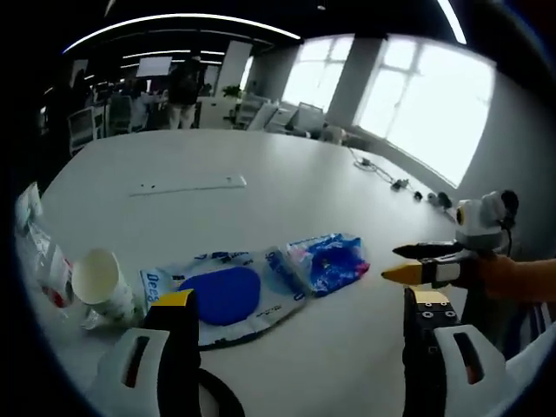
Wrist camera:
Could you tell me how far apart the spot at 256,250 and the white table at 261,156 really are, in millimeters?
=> About 439 mm.
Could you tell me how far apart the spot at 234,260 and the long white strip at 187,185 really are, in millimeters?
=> About 245 mm.
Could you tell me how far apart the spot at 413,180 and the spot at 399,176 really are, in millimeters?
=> About 311 mm.
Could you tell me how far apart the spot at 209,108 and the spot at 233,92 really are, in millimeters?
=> About 701 mm.
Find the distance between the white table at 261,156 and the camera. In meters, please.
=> The camera is 0.634 m from the white table at 261,156.
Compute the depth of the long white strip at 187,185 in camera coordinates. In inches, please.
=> 14.7 in, roughly.
